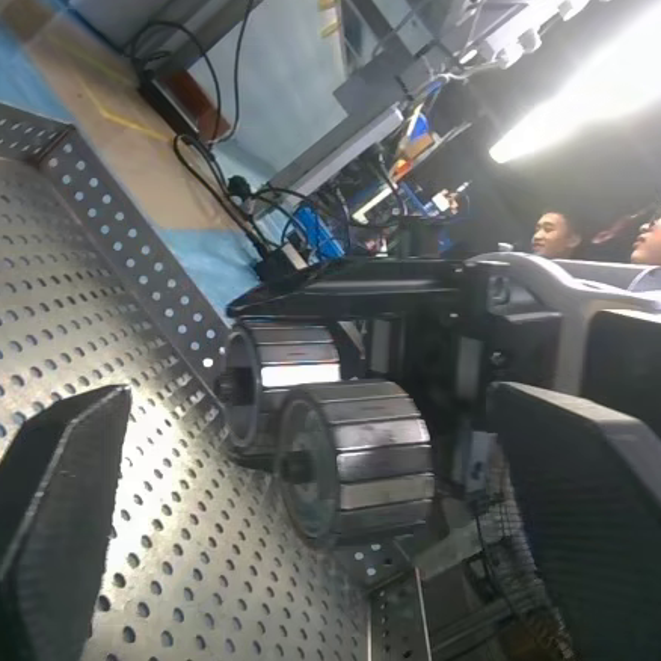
Prompt: Judging by the image, how wide do you think the metal roller at (353, 459) is?
a. 0.072 m
b. 0.016 m
c. 0.034 m
d. 0.008 m
Response: c.

Prompt: What depth does the camera see the metal roller at (353, 459) at?
a. 0.077 m
b. 0.116 m
c. 0.174 m
d. 0.051 m
Response: b.

